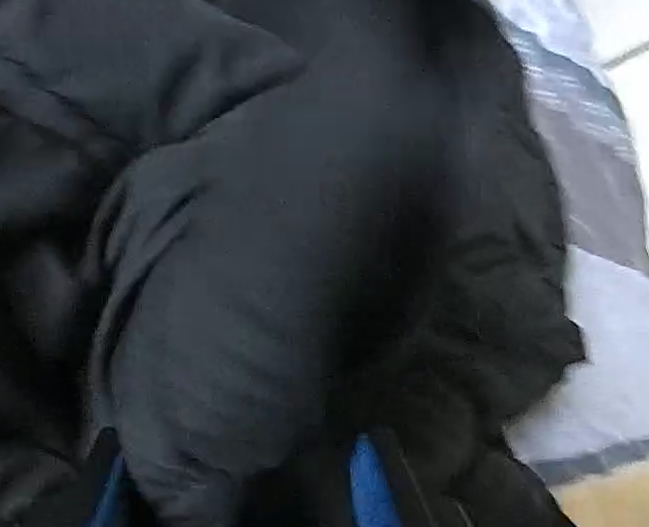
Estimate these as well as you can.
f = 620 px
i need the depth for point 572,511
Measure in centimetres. 39.7cm
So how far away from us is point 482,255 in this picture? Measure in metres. 0.250m
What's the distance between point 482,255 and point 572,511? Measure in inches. 10.2in
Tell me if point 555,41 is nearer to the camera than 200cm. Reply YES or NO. YES
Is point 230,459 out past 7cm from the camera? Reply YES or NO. YES
